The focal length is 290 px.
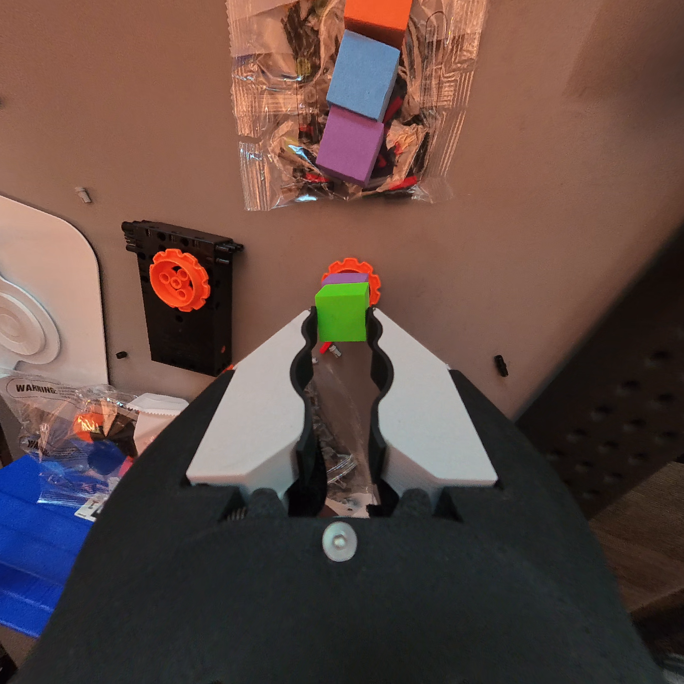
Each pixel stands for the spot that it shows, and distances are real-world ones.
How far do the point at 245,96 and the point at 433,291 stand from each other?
15.7cm

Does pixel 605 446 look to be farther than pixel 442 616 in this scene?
Yes

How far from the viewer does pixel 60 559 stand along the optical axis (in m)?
0.287

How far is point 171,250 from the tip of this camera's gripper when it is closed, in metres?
0.117

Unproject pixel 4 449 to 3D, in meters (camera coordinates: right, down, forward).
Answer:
(-0.447, 0.142, 0.380)

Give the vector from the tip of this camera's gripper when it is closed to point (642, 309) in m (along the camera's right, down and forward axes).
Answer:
(0.169, -0.003, 0.010)

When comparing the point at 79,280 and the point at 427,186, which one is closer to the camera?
the point at 427,186

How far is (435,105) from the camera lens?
0.149 m

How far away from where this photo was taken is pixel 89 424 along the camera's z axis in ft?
0.858

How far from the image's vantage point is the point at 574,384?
0.185m

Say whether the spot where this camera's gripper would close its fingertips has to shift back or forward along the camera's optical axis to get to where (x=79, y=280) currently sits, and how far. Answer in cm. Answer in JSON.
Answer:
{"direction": "forward", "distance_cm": 8.4}

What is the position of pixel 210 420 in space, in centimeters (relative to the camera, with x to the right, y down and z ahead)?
(-3.5, 2.1, 7.6)

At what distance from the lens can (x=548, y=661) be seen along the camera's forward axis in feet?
0.123

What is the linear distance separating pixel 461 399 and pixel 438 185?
133 mm

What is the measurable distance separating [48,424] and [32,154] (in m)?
0.230

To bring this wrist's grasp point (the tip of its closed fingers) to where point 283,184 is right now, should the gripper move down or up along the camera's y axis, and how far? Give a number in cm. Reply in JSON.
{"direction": "up", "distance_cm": 7.8}

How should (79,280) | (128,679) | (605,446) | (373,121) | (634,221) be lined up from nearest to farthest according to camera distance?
(128,679)
(373,121)
(634,221)
(605,446)
(79,280)

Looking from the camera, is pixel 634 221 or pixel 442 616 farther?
pixel 634 221

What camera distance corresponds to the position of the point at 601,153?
14.7 centimetres

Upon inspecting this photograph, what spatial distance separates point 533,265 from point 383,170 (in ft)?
0.352

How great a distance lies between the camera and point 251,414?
7.8 cm

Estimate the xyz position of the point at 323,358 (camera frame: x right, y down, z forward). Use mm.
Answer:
(-15, 13, 233)

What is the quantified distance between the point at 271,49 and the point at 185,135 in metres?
0.071

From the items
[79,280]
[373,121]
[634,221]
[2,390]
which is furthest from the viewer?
[2,390]

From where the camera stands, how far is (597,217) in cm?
16.0

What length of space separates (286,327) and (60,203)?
0.760ft

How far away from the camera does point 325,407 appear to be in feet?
0.822
